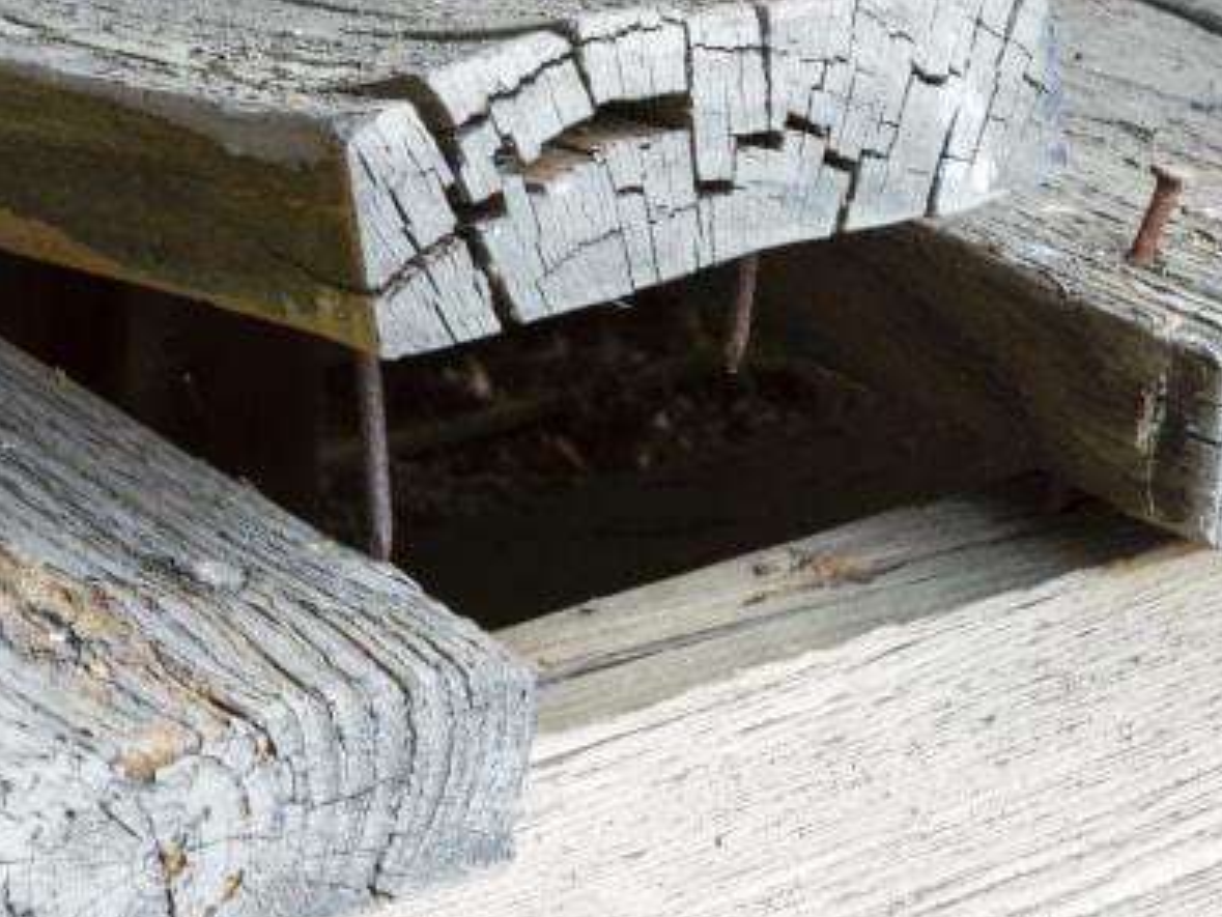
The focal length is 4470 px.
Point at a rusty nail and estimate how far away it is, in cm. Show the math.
Location: (374, 455)
Edge pixels: (365, 352), (384, 561)
Apparent span = sqrt((384 - 365)^2 + (561 - 352)^2) = 210 px
Physical span: about 3.7 cm
Distance = focal length * physical span / apparent span = 4470 * 3.7 / 210 = 78.8 cm
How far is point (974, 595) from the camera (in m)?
0.859
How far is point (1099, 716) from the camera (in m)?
0.870
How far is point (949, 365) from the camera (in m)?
0.867
